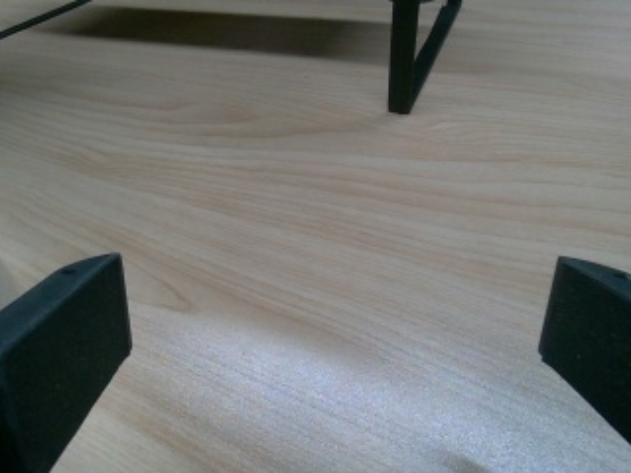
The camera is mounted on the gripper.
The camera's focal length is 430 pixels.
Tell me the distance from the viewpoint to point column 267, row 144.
0.257 m.

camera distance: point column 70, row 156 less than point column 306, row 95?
Yes.

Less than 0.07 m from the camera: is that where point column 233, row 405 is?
No.

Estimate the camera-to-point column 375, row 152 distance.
0.246 m.

